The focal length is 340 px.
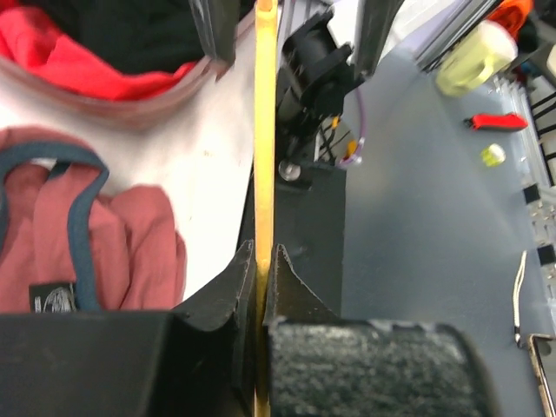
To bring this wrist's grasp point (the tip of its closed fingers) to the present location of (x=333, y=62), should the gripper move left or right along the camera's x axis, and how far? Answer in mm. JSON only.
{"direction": "right", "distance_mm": 61}

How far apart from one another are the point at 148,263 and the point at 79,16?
25.0 cm

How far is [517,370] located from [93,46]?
639 millimetres

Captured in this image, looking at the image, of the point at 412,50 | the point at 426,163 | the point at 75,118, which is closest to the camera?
the point at 75,118

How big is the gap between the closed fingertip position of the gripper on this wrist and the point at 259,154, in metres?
0.054

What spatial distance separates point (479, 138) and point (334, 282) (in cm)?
45.3

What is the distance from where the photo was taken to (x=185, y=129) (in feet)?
1.378

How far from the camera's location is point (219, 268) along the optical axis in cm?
36.8

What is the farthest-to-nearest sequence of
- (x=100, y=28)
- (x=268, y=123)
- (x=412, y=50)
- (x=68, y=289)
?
(x=412, y=50) > (x=100, y=28) > (x=68, y=289) > (x=268, y=123)

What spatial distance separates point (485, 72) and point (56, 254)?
25.58 inches

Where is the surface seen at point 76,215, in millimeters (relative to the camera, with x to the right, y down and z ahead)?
(-157, 3, 267)

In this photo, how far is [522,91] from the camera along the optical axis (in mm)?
786

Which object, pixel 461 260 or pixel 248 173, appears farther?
pixel 461 260

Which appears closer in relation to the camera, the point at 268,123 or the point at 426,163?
the point at 268,123

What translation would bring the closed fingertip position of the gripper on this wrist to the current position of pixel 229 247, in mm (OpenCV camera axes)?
(-47, 22, 232)

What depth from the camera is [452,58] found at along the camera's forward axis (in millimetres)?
611

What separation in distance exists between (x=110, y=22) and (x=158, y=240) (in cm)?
22.2

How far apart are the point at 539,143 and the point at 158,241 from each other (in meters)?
0.800

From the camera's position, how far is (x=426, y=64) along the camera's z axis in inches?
25.85

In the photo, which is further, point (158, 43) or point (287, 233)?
point (287, 233)

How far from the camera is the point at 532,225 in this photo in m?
0.596

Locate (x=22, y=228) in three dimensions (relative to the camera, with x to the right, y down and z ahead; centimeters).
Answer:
(-19.0, 1.2, 25.3)

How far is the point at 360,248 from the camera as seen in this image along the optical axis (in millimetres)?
443

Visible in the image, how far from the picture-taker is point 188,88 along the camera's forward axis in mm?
319

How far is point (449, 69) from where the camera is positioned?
2.025 ft

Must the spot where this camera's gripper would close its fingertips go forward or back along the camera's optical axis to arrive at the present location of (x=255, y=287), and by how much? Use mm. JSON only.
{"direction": "back", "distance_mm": 56}

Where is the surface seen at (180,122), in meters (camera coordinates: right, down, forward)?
(-0.118, -0.111, 0.421)
